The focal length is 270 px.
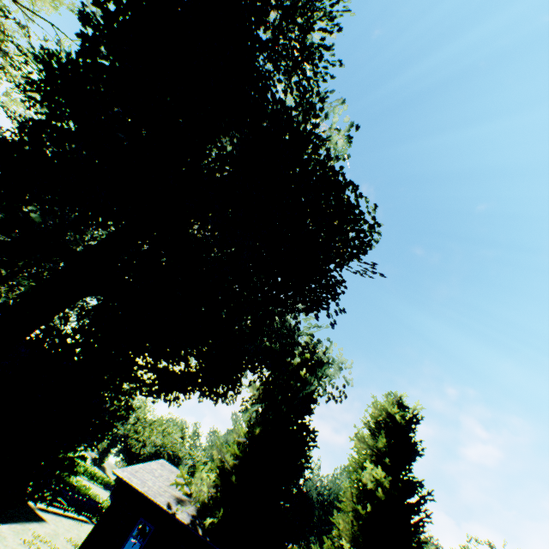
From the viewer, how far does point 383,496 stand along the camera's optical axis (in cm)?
2439

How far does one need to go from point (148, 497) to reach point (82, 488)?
27.0m

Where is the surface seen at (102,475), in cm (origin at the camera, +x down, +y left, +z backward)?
(5459, 4668, -7450)

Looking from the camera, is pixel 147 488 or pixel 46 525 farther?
pixel 46 525

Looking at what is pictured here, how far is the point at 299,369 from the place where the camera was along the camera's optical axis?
2489cm

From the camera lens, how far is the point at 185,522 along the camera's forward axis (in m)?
14.9

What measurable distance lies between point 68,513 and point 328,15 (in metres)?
43.8

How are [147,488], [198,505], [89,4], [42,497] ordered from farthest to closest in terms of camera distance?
[89,4]
[198,505]
[147,488]
[42,497]

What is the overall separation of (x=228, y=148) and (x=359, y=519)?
3322 cm

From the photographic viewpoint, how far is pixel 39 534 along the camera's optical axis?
57.0 feet

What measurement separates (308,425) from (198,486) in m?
8.48

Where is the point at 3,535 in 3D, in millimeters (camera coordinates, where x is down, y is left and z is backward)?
(13604, 14096, -14297)

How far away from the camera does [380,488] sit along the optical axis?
25.8 m

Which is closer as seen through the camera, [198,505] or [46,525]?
[198,505]

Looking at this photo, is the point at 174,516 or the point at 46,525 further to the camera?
the point at 46,525

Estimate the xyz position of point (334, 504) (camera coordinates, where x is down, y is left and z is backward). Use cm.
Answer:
(6686, -1731, -7969)

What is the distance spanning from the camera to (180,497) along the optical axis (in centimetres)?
1739

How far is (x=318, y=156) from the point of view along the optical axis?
17016 mm

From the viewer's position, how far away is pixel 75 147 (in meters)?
15.6

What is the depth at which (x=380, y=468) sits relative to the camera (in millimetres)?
25875

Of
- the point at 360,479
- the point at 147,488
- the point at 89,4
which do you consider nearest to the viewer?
the point at 147,488

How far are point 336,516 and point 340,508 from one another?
71.6 metres

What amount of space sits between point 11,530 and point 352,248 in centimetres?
2470
